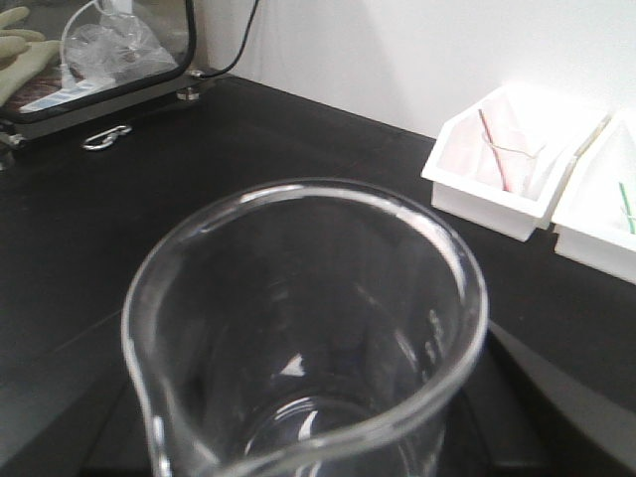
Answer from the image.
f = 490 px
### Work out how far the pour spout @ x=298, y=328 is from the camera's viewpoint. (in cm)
12.4 cm

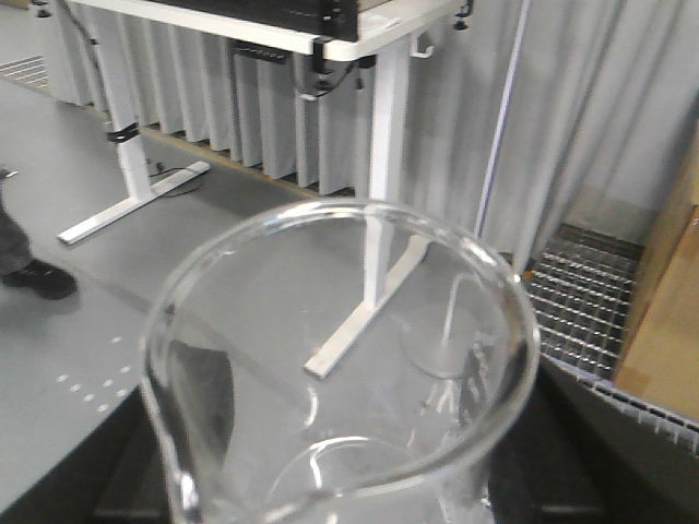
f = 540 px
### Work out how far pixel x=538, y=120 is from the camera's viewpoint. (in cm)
155.0 cm

